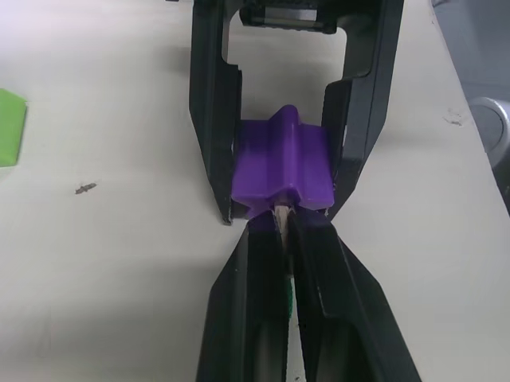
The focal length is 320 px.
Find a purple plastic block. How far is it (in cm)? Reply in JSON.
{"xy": [282, 166], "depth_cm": 8.9}
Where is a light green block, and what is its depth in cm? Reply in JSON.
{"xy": [13, 105], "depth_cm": 11.5}
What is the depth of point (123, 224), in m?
0.10
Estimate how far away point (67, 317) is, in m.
0.09
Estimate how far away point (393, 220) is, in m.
0.11
